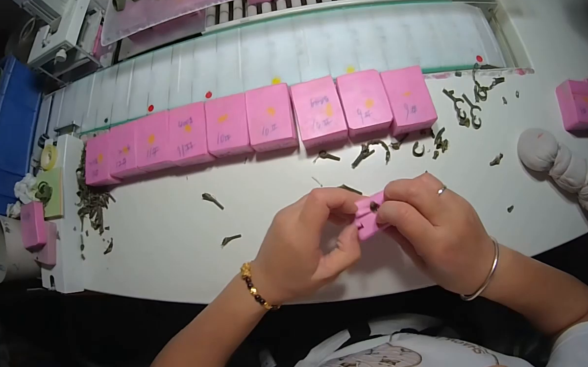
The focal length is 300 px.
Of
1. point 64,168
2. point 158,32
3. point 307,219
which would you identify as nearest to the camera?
point 307,219

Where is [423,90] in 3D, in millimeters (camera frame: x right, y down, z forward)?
(152, -105, 315)

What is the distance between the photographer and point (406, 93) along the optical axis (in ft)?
1.037

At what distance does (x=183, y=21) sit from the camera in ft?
1.381

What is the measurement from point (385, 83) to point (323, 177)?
5.21 inches

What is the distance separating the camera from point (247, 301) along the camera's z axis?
0.907 feet

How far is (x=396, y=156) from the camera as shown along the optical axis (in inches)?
13.41

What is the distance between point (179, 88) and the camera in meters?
0.392

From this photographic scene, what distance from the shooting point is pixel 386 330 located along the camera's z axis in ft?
1.290

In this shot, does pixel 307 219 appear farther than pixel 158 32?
No

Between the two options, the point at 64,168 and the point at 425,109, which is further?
the point at 64,168

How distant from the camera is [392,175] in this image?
0.342 metres

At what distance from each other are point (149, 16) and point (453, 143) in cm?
42.6

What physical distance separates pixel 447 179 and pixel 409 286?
0.134 metres

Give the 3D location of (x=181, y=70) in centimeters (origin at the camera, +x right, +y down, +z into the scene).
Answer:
(-16.6, -16.4, 39.7)

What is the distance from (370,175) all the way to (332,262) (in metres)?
0.129

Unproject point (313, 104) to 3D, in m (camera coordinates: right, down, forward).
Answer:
(0.022, -0.089, 0.332)

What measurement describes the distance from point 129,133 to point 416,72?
1.260 feet

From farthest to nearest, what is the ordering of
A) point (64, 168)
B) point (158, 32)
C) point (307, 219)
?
point (158, 32) > point (64, 168) > point (307, 219)

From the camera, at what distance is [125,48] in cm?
43.9

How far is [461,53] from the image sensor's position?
0.338 m

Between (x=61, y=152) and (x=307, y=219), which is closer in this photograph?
(x=307, y=219)

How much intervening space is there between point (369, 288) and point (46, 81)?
2.487 feet
